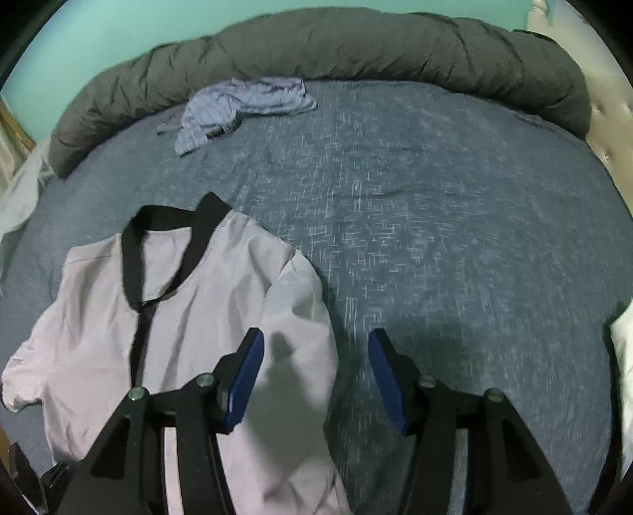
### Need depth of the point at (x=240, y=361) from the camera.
3.6 in from the camera.

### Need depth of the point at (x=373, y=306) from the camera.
7.8 in from the camera.

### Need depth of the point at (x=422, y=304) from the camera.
7.6 in from the camera.

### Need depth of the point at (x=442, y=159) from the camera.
10.4 in from the camera.

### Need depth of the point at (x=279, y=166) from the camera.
11.2 in from the camera.

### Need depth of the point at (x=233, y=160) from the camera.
11.9 in from the camera.

